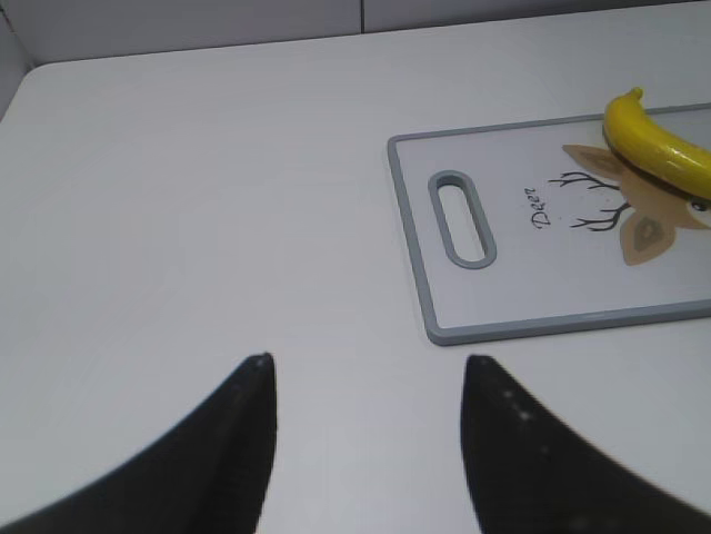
(1) I'm checking: the board at (500, 289) further than 900 millimeters from the camera?
Solution: No.
(2) Depth reading at the surface at (187, 41)?
Solution: 639 millimeters.
(3) Give me the depth of the surface at (512, 76).
Solution: 586 millimeters.
